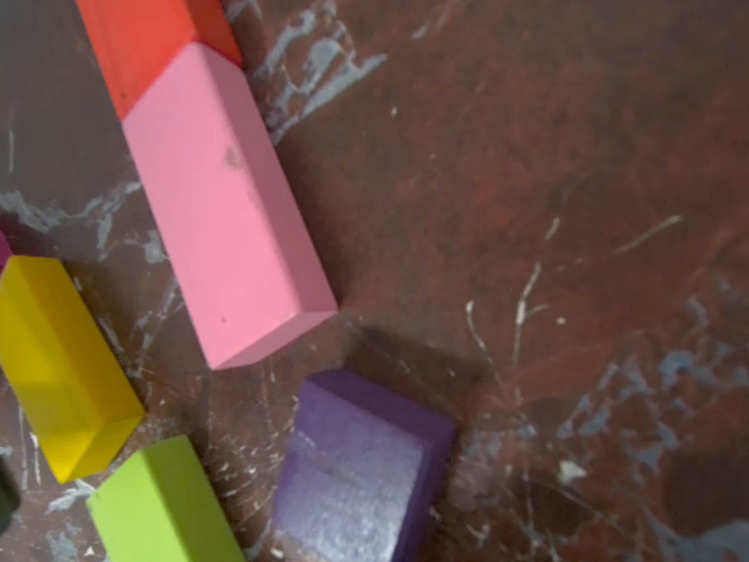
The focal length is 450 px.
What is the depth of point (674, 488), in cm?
7.5
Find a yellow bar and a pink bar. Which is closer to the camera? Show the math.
Yellow bar: pixel (83, 409), depth ≈ 12.1 cm
Pink bar: pixel (229, 218), depth ≈ 9.3 cm
Comparison: 9.3 < 12.1
Closer to the camera: pink bar
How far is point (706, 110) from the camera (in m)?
0.070
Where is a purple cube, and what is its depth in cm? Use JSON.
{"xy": [361, 472], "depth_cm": 8.3}
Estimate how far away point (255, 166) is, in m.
0.093
